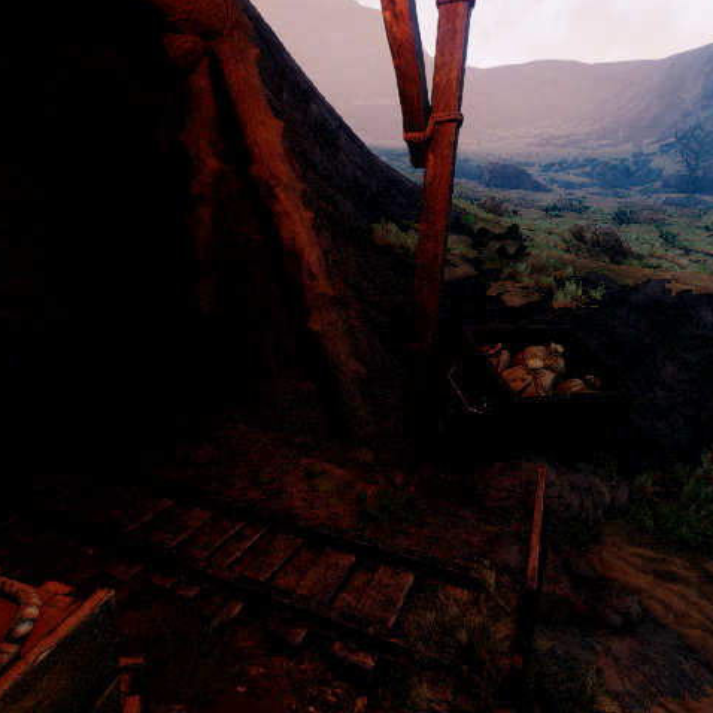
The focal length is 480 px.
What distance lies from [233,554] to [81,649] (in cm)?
202

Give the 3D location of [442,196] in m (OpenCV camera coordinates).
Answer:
(0.78, -1.46, 4.51)

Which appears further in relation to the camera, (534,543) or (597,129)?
(597,129)

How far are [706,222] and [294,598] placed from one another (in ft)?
100

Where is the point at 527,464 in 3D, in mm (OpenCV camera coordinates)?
(1526, 984, 4289)

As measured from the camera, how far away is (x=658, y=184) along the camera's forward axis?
2072 inches

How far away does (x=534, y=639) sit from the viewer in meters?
2.81

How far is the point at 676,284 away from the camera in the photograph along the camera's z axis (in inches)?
263

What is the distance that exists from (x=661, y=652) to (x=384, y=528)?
1944 millimetres

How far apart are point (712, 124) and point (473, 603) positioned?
7538cm

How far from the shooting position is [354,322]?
528 cm

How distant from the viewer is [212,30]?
15.2 ft

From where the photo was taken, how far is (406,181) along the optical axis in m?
10.5

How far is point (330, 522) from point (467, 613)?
1.44 meters

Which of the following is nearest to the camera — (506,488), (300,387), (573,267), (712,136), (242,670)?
(242,670)

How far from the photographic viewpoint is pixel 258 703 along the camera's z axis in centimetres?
221

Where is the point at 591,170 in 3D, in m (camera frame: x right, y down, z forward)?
(27.60, -21.70, 58.35)

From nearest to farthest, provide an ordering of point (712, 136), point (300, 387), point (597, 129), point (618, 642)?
point (618, 642)
point (300, 387)
point (712, 136)
point (597, 129)

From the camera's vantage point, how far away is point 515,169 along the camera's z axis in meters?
47.7

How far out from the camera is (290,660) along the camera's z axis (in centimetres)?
245

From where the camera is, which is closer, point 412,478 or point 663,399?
point 412,478

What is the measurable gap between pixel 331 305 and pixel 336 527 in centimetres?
223
